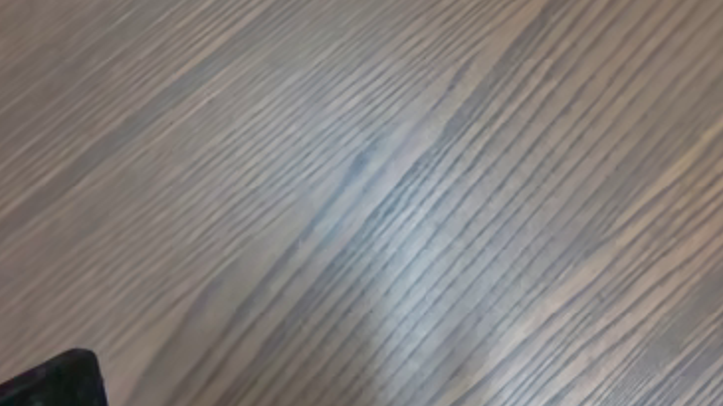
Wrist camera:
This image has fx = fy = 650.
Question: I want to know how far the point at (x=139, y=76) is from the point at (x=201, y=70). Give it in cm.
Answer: Best guess: 3.2 centimetres.

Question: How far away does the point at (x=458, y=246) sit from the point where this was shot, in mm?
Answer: Somewhere near 333 millimetres.

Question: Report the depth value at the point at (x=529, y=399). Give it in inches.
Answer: Approximately 12.6 inches.

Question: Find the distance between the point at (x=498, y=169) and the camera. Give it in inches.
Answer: The camera is 13.4 inches from the point at (x=498, y=169).

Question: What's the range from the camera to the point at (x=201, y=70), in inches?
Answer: About 13.8 inches from the camera.

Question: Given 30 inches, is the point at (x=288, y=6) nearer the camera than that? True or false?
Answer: True.

